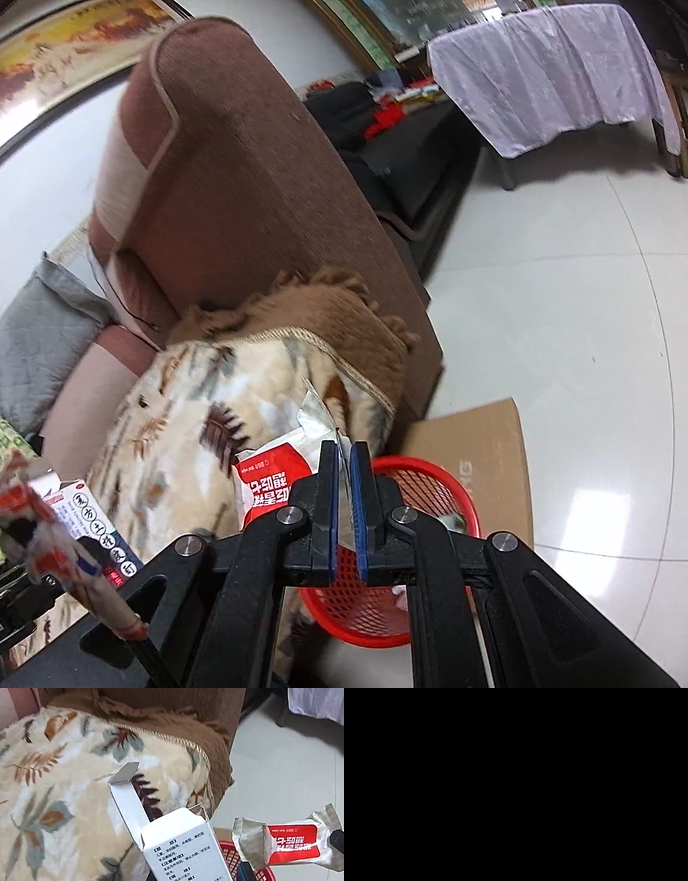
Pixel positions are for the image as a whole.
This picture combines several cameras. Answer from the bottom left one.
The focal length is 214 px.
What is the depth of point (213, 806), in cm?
53.1
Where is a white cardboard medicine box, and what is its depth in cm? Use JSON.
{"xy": [189, 869], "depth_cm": 10.1}
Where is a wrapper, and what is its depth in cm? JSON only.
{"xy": [294, 847], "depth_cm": 19.8}
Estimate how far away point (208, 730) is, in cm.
47.5
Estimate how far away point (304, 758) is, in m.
1.262
